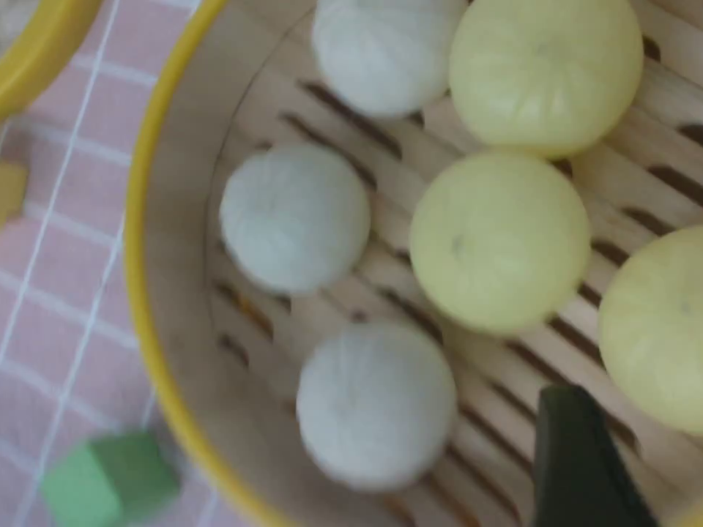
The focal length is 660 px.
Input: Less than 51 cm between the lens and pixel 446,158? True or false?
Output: true
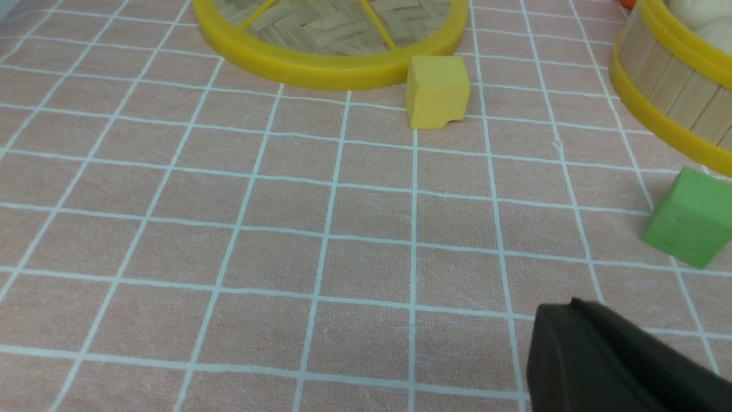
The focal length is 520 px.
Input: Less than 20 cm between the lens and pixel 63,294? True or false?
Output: false
